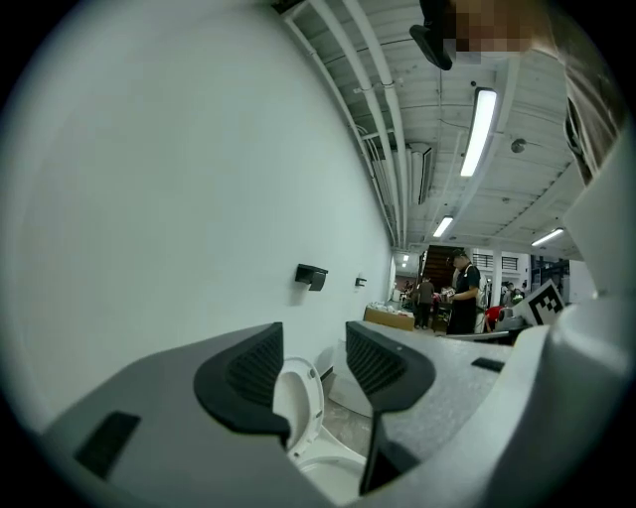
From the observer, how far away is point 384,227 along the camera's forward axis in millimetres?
3043

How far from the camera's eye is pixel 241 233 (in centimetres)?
51.0

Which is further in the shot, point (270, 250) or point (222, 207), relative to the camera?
point (270, 250)

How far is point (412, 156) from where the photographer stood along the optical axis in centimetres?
142.3

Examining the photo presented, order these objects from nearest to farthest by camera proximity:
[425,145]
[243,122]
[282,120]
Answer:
[243,122]
[282,120]
[425,145]

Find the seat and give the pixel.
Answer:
[298,396]

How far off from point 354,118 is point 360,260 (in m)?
1.607

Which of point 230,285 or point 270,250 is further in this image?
point 270,250

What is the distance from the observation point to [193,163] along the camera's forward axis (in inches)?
13.08

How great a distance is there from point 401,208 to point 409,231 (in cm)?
195.8

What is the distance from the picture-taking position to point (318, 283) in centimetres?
79.5

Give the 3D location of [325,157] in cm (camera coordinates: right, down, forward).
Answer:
(5.3, -64.5, 92.0)

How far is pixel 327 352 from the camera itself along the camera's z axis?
122.6 centimetres

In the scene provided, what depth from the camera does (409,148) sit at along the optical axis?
1.378 metres

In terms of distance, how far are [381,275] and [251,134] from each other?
3.399 m

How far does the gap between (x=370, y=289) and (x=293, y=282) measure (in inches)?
78.24

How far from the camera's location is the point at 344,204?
123.2 centimetres

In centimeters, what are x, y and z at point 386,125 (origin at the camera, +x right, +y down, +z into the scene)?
(64.9, -120.4, 110.0)
